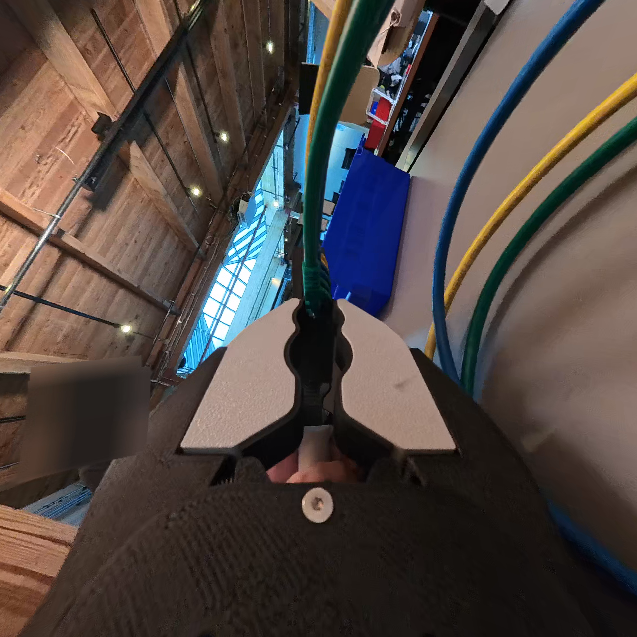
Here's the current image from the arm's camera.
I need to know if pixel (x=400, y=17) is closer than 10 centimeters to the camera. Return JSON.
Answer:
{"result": false}
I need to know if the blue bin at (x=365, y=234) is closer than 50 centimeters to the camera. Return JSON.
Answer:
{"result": true}
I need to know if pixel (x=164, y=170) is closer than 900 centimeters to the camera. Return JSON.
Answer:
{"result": true}
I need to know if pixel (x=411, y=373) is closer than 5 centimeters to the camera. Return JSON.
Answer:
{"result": false}
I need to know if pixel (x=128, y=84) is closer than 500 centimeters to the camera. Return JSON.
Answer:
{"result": true}
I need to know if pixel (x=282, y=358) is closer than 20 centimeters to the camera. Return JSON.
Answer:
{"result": true}
